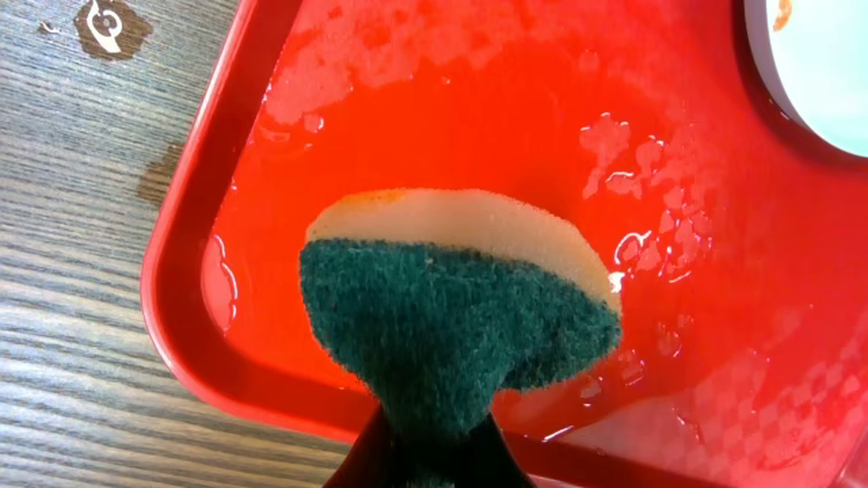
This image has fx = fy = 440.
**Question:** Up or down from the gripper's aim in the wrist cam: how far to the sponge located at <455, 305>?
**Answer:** up by 3.4 centimeters

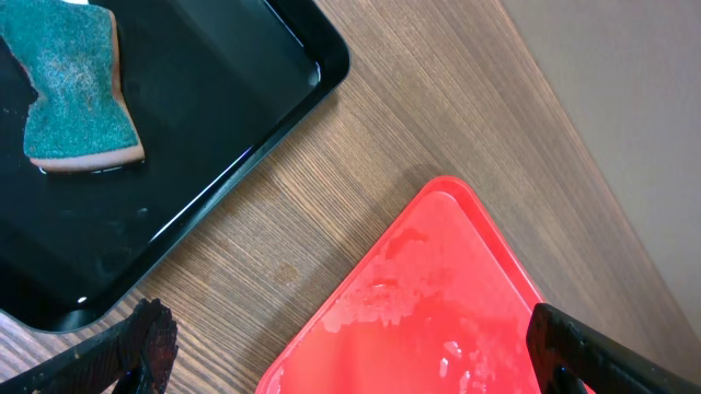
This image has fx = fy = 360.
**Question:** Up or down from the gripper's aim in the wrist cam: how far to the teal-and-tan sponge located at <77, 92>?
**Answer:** up by 3.8 centimeters

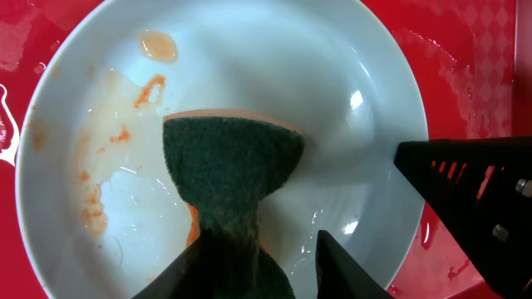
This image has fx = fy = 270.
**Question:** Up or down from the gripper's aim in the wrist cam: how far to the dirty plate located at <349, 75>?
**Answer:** up by 4.4 centimeters

